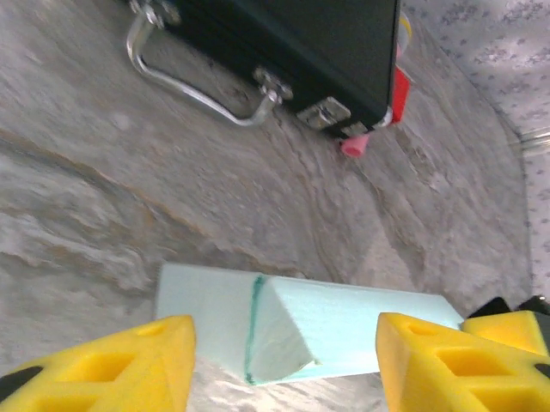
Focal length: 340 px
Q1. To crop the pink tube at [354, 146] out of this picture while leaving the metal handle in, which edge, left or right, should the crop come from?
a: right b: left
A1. a: right

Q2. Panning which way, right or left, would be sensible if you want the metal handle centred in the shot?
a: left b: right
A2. a: left

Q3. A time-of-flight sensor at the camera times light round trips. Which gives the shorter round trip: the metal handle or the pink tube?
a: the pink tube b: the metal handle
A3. b: the metal handle

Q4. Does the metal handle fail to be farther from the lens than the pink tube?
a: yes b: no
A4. a: yes

